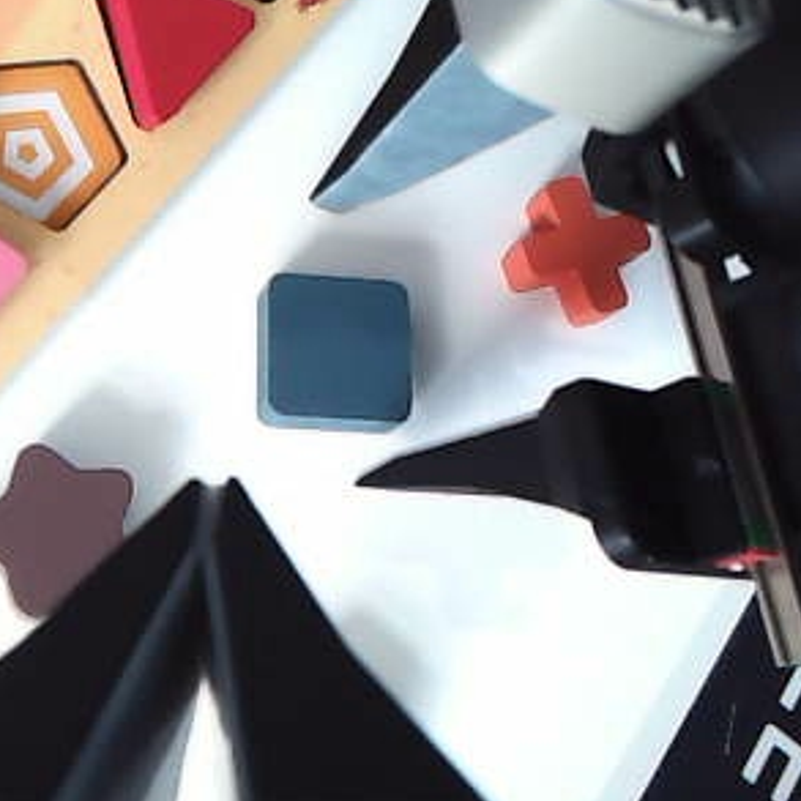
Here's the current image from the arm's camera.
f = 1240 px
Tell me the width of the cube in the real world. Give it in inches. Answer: 1.4 inches
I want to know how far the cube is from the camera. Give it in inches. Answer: 10.5 inches
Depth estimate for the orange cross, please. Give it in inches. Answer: 11.3 inches
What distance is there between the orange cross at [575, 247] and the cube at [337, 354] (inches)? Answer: 2.6 inches
